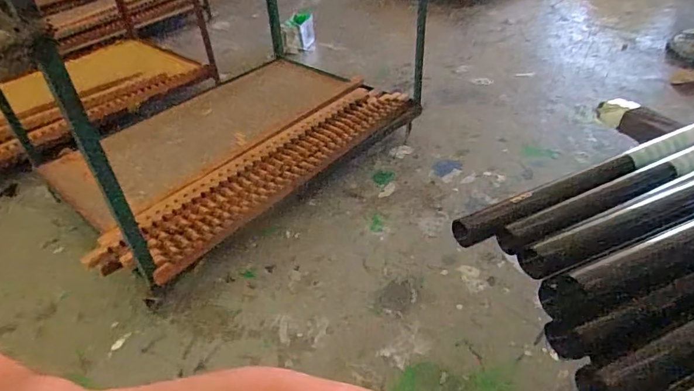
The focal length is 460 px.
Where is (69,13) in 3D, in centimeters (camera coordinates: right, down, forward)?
(-127.2, -83.4, 210.4)

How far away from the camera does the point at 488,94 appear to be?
1.64 meters

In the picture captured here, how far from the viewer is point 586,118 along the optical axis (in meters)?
1.45

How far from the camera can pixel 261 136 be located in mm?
1297

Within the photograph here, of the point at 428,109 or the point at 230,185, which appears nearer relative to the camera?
the point at 230,185

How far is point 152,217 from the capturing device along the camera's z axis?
104.7cm

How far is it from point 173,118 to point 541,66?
133.1 cm

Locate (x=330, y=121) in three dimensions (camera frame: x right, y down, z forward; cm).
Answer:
(-4.9, -21.6, 133.9)

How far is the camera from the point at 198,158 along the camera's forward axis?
1291 mm

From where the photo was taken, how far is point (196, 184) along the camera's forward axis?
3.704 feet

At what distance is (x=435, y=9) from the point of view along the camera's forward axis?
2120mm

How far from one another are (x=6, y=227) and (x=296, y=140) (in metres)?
0.85

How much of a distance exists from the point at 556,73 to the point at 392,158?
0.78m

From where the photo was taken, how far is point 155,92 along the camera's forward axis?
158.1cm

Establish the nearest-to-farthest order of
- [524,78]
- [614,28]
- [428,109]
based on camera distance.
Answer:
[428,109] < [524,78] < [614,28]

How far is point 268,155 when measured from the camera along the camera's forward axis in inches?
47.94

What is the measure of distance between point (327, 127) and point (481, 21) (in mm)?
1135

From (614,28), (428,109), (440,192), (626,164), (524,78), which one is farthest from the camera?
(614,28)

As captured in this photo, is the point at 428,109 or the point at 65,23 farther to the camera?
the point at 65,23

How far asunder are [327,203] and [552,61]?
1102 millimetres

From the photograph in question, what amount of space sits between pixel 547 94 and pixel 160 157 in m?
1.30

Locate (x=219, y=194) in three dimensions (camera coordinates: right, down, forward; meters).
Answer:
(-0.308, -0.002, 1.103)

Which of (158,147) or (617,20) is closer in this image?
(158,147)
